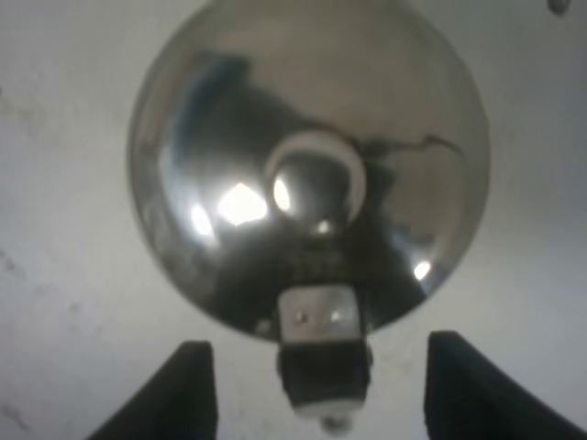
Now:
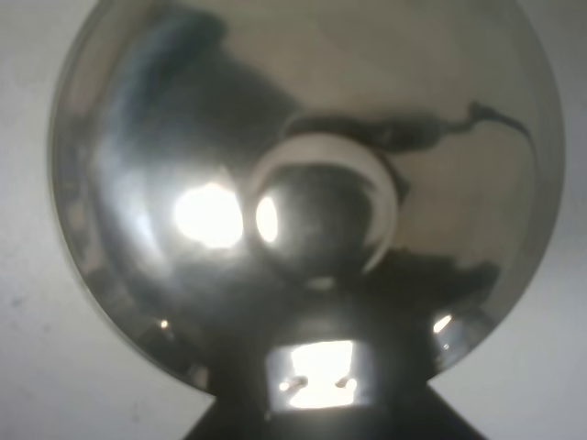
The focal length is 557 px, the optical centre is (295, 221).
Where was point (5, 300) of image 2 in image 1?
[60, 309]
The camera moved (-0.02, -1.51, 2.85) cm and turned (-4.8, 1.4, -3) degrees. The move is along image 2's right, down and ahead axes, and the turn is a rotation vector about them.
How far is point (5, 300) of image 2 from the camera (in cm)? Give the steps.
Match in image 1: (60, 309)
Lens distortion: small
With the camera's turn undone = (60, 309) rotated by (4.8, -1.4, 3) degrees = (43, 250)
Shift in y = 250 − 300 = -50 px
Pixels from centre = 250 − 221 = 29 px
Depth = (focal length × move down − pixels from centre × move ahead) ÷ shift = (557 × (-1.51) − 29 × 2.85) ÷ (-50) = (-841.07 − 82.65) ÷ (-50) = -923.72 ÷ (-50) = 18.5 cm
